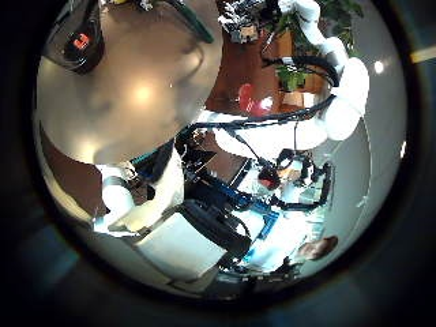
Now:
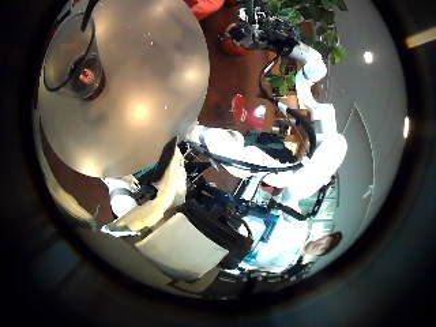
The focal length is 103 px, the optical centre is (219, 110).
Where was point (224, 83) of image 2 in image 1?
[232, 71]
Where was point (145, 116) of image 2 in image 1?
[147, 94]
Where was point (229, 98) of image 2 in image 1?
[236, 88]
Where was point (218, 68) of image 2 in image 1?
[228, 55]
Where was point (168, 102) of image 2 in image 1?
[174, 81]
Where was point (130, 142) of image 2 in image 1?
[128, 123]
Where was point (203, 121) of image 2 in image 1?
[210, 108]
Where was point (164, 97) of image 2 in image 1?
[171, 74]
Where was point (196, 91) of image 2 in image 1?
[207, 73]
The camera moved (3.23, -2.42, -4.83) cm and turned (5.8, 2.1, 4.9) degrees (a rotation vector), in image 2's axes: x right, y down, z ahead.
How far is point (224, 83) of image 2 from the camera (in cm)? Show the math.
In image 1: (232, 71)
Lens distortion: small
With the camera's turn undone = (232, 71) rotated by (-5.8, -2.1, -4.9) degrees = (225, 82)
Disparity in x = 225 − 224 = 1 px, too small to triangulate
Depth by eye ≈ 201.4 cm
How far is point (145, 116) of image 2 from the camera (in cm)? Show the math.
In image 1: (147, 94)
Lens distortion: too large to triangulate
Depth by eye ≈ 32.5 cm
